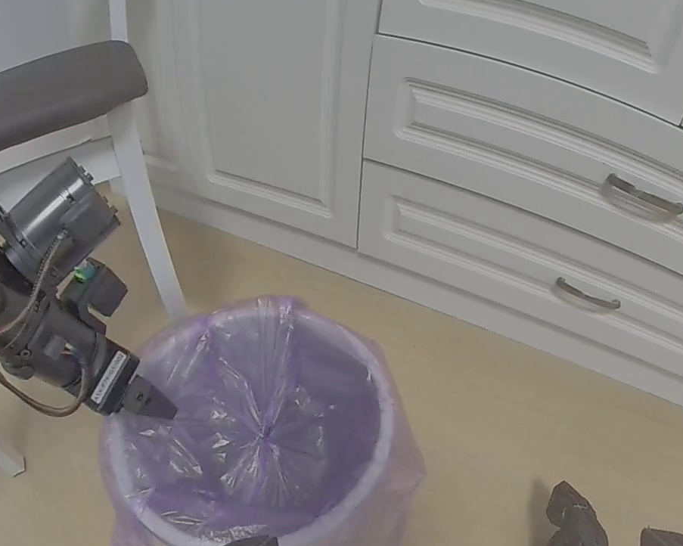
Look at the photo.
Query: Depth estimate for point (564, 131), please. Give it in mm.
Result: Point (564, 131) sits about 429 mm away.
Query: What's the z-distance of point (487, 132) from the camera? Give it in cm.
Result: The depth is 48.5 cm.
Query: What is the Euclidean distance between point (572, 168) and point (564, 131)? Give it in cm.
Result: Straight line: 5.0 cm.
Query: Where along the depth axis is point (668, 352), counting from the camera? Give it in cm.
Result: About 48.4 cm.
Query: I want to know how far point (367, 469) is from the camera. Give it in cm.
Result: About 26.1 cm from the camera.
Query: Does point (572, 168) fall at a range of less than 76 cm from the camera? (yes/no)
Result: yes
